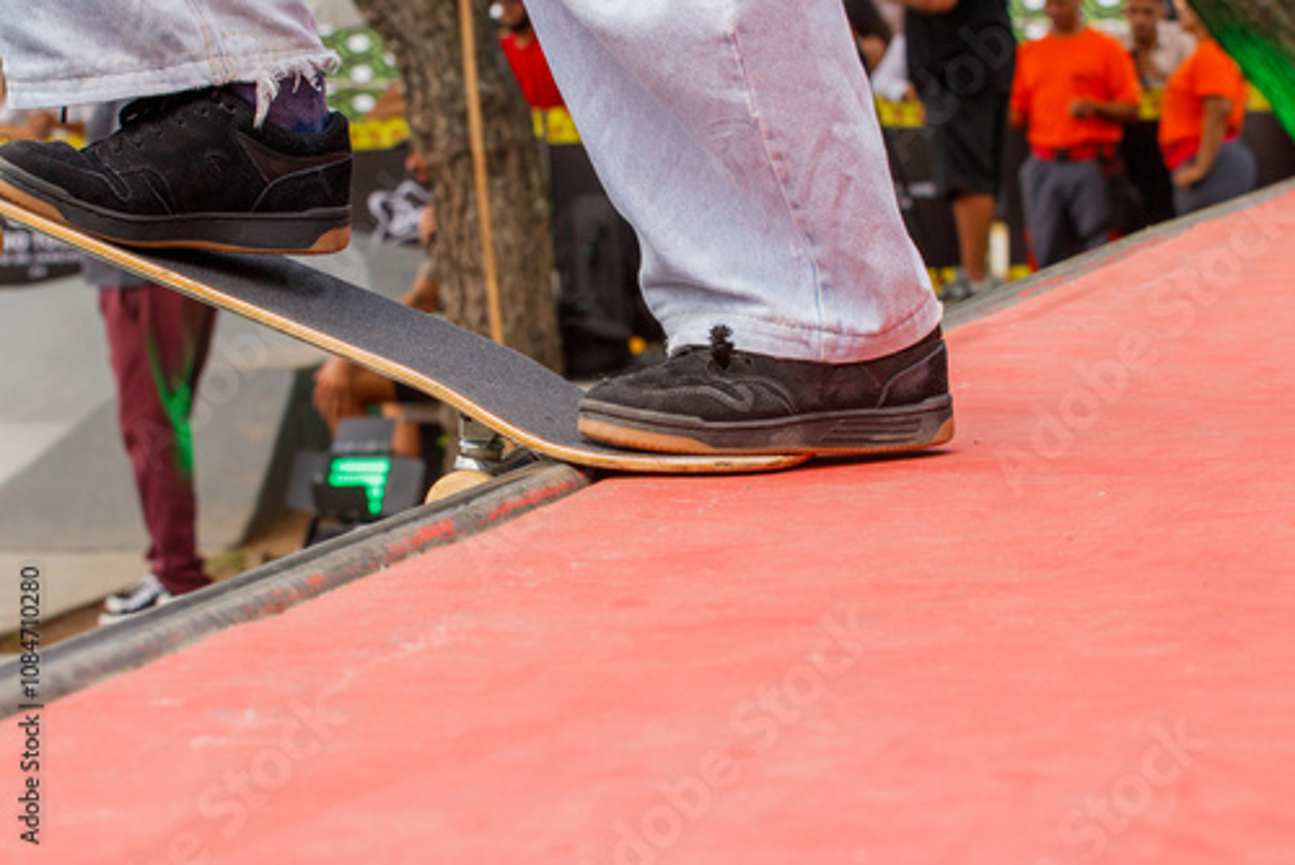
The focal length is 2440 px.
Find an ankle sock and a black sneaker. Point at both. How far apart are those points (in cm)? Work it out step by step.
Ankle sock: at (291, 104), depth ≈ 198.6 cm
Black sneaker: at (775, 402), depth ≈ 183.5 cm
Offset in the image plane ≈ 45.8 cm
Depth offset = 198.6 - 183.5 = 15.1 cm
Total distance = √(offset in the image plane² + depth offset²) = √(45.8² + 15.1²) = 48.2 cm
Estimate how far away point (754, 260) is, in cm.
181.9
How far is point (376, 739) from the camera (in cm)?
142.9
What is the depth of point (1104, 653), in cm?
147.5
